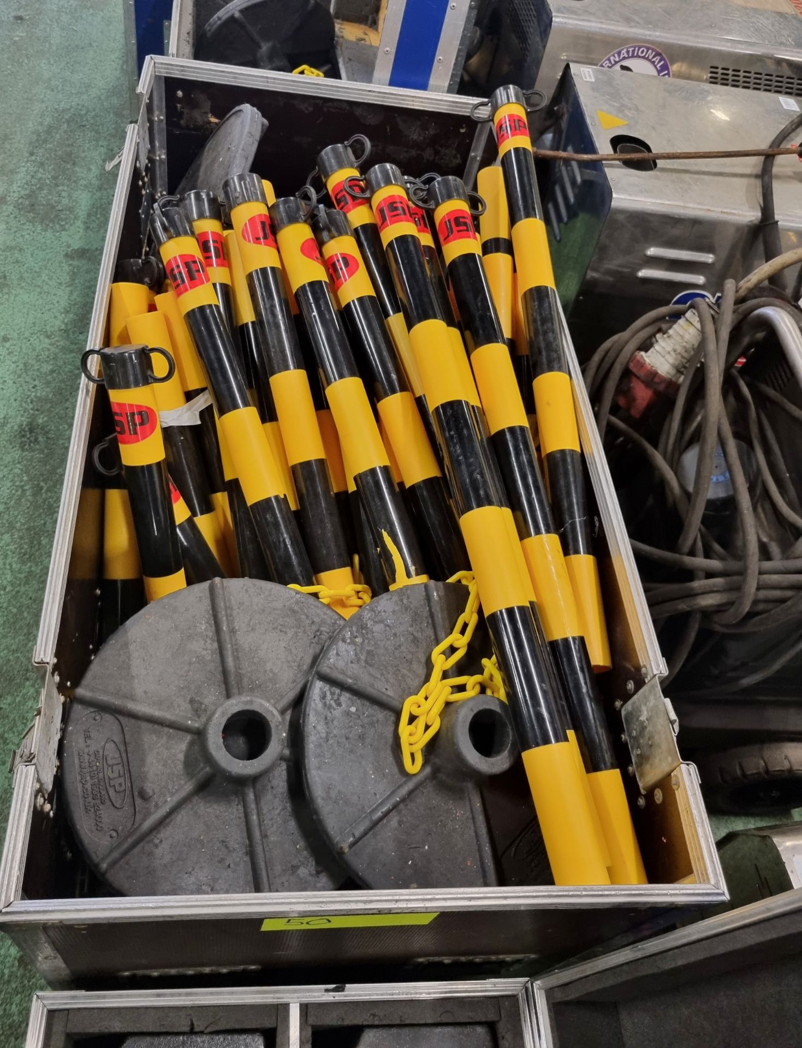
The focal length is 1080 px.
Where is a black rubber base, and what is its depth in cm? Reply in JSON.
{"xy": [199, 745], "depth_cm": 117.8}
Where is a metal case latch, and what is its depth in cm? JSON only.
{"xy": [651, 734], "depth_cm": 119.5}
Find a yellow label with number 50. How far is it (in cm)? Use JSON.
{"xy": [346, 922], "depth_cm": 102.9}
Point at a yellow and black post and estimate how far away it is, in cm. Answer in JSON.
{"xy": [493, 557], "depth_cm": 126.0}
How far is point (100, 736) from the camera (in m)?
1.17
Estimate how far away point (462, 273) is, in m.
1.50
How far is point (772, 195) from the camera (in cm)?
159.7
